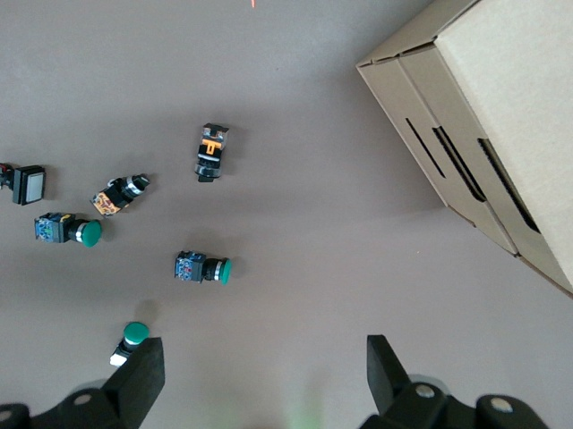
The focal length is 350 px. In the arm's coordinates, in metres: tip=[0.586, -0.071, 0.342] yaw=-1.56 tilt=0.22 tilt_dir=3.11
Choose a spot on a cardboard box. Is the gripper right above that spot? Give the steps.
Cardboard box: at (474, 71)
Where the gripper would land: (280, 177)
Gap right in the image ≈ 0.126 m
Gap up in the image ≈ 0.123 m
Image right, in the arm's axes = (cos(yaw), sin(yaw)) = (cos(-1.56), sin(-1.56)) = (0.011, -1.000)
Image up, in the arm's axes = (-sin(yaw), cos(yaw)) = (1.000, 0.011)
Move = gap right × image right + gap up × image up = 0.126 × (0.011, -1.000) + 0.123 × (1.000, 0.011) = (0.124, -0.125) m
Target = tip + move = (0.586, -0.071) + (0.124, -0.125) = (0.710, -0.196) m
Distance to move = √(0.124² + (-0.125)²) = 0.176 m
Lined up (within 0.02 m)? 0.176 ≥ 0.02, so no
